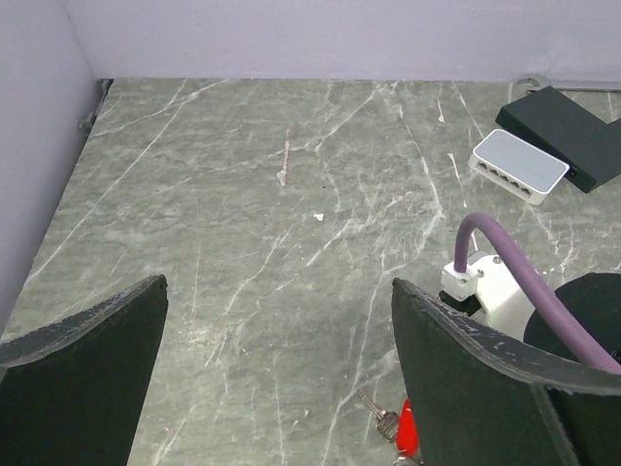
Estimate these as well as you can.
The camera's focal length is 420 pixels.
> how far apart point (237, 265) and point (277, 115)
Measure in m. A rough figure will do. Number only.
0.25
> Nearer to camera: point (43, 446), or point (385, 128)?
point (43, 446)
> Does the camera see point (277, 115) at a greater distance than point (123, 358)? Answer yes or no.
yes
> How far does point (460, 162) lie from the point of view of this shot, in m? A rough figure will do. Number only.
0.56
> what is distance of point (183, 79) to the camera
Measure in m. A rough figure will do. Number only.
0.65
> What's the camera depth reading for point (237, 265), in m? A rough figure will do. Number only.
0.46
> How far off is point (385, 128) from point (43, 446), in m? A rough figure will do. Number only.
0.57
